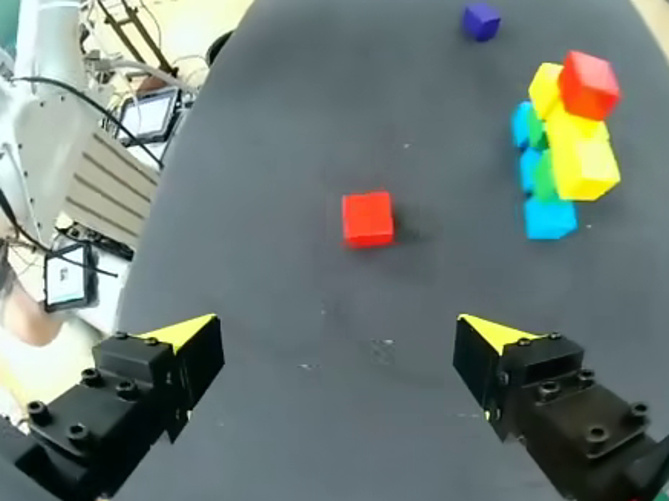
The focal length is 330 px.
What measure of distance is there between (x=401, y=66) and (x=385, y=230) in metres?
0.18

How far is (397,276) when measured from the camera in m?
0.22

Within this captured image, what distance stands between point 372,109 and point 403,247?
0.408 feet

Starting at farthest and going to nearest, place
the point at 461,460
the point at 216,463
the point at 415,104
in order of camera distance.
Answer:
the point at 415,104, the point at 216,463, the point at 461,460

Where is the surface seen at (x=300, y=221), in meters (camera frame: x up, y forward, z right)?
(0.022, 0.243, -0.025)

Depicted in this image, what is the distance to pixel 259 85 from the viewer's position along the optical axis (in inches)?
11.13

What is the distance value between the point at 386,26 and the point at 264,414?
383 millimetres

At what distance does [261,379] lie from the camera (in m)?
0.22

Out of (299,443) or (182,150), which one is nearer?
(299,443)

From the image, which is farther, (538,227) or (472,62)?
(472,62)

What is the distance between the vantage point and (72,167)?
38.4 centimetres

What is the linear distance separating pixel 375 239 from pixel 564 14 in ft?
1.39

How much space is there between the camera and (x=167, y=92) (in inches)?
31.35

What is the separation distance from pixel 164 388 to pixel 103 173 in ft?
1.85

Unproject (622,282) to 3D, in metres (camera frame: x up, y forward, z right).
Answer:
(-0.038, 0.193, 0.242)

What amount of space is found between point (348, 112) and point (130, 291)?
0.825 ft

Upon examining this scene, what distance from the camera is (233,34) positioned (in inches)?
12.24

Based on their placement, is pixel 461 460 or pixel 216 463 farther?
pixel 216 463

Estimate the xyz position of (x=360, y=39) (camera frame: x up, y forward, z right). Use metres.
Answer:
(0.218, 0.284, 0.025)

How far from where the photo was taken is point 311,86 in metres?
0.27

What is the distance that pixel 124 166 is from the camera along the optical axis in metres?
0.51

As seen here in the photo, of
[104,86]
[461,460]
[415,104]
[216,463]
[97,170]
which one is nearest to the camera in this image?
[461,460]

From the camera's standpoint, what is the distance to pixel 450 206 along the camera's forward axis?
23.1 centimetres
